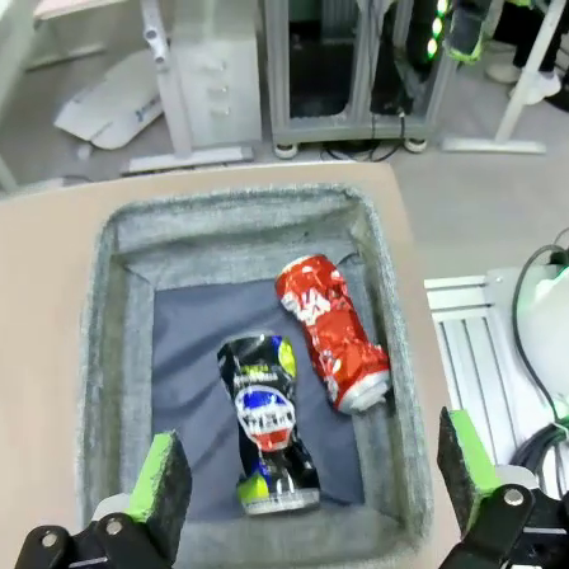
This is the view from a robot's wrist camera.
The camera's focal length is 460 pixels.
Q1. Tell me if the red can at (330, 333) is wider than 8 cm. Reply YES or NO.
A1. NO

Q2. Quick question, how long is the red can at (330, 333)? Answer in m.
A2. 0.129 m

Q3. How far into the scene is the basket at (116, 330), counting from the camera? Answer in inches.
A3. 14.3 in

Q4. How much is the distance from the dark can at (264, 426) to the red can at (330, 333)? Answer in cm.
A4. 8.8 cm

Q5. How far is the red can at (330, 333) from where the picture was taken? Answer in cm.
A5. 34.5 cm

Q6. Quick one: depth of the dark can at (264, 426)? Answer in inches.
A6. 12.0 in

